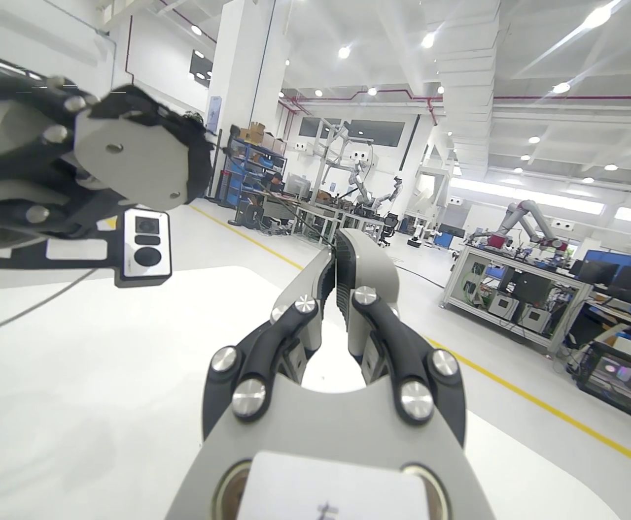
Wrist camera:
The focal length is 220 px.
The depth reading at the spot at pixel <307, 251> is 3.7 m.
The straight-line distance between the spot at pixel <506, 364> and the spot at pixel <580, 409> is 0.5 m.
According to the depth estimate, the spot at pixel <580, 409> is 1.8 m from the camera.
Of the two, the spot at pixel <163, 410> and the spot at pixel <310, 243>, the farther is the spot at pixel <310, 243>.
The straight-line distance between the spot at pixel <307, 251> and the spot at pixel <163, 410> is 3.5 m.
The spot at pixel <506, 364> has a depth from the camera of 2.1 m.
